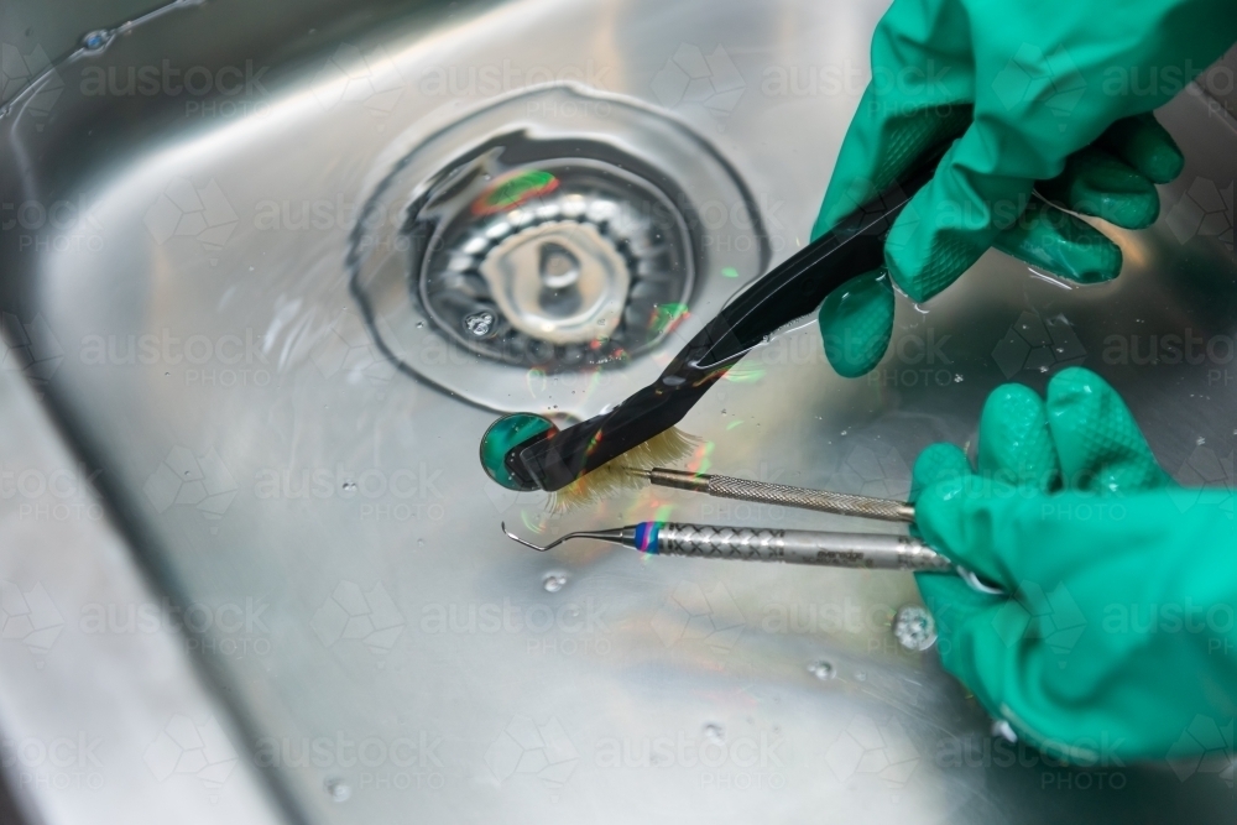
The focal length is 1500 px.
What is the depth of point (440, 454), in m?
0.392
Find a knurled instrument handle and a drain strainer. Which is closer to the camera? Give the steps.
Knurled instrument handle: pixel (784, 496), depth ≈ 35.8 cm
Drain strainer: pixel (549, 249), depth ≈ 42.1 cm
Depths: 35.8 < 42.1
Closer: knurled instrument handle
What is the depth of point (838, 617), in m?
0.369
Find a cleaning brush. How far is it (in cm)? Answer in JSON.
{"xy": [700, 358], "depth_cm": 36.9}
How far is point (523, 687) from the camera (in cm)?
36.4
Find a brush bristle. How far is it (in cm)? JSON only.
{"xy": [625, 470], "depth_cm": 37.6}
